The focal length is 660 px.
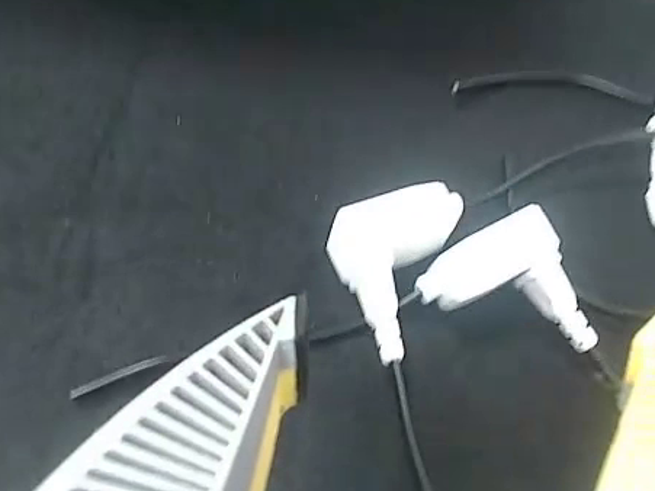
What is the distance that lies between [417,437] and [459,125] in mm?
151

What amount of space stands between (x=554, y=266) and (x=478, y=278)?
3.2 cm

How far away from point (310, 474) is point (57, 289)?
0.109m

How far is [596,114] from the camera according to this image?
1.117 ft

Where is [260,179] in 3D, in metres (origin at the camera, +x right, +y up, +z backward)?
(-0.028, 0.028, -0.278)

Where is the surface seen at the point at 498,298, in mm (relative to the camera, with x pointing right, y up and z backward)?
(71, -22, -273)

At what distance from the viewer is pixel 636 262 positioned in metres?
0.298

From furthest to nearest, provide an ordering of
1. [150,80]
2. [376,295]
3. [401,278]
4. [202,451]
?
[150,80] → [401,278] → [376,295] → [202,451]

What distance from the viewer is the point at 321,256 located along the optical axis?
0.872 ft

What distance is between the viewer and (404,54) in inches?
13.08

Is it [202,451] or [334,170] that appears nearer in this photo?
[202,451]

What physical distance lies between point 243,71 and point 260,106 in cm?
2.2

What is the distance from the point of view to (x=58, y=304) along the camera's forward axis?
9.30 inches

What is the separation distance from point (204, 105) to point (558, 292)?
16.9 cm

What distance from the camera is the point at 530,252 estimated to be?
0.253m

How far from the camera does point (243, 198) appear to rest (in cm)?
27.2

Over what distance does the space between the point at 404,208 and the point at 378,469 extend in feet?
0.309

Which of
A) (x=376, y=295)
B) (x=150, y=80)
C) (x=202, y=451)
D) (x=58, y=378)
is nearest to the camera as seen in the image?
(x=202, y=451)

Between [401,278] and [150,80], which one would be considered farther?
[150,80]

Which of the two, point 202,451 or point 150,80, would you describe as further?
point 150,80

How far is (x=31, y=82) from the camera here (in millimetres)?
279

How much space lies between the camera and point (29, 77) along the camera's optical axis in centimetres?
28.0

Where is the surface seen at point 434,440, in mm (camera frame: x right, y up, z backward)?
(38, -69, -240)
